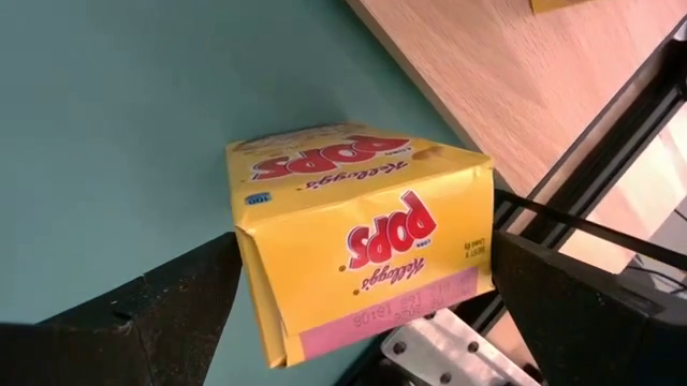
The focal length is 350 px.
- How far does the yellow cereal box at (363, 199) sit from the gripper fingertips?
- approx. 2.2 cm
